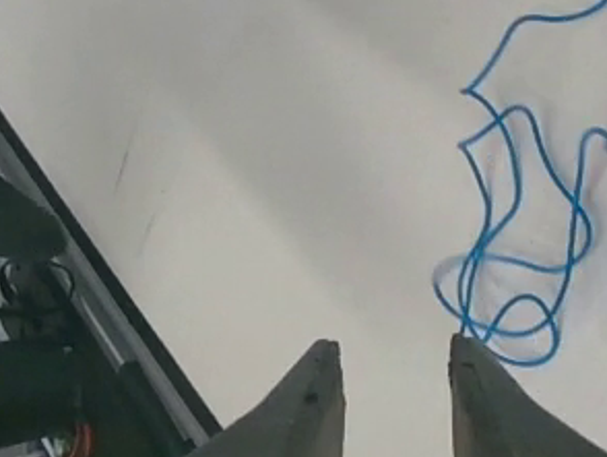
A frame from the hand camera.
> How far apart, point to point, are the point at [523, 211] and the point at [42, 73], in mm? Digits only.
382
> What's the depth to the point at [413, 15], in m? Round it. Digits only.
0.31
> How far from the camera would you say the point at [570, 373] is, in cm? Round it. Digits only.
26
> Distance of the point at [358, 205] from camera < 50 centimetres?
yes
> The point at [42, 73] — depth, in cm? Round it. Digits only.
55
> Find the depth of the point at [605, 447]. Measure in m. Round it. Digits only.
0.25
